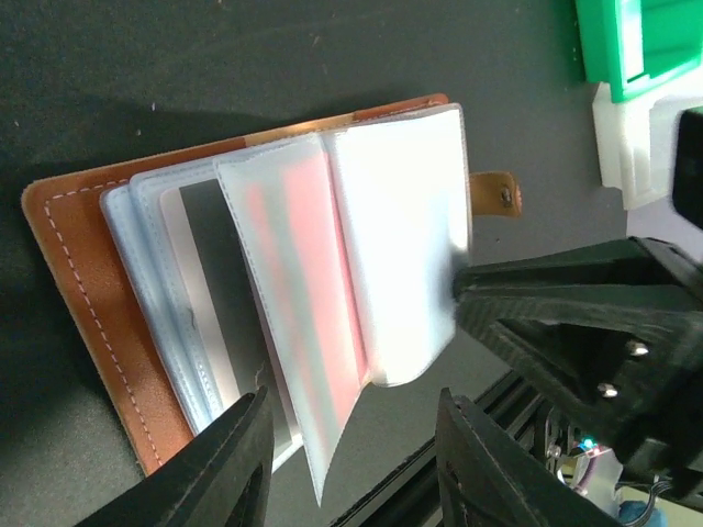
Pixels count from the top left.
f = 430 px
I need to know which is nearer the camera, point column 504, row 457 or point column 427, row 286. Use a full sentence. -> From the camera's viewpoint, the closer of point column 504, row 457 and point column 427, row 286 is point column 504, row 457.
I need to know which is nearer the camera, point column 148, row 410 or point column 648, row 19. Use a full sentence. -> From the camera's viewpoint, the closer of point column 148, row 410 and point column 648, row 19 is point column 148, row 410.
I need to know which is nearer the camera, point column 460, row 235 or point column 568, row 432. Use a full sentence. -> From the camera's viewpoint, the closer of point column 460, row 235 and point column 568, row 432 is point column 460, row 235.
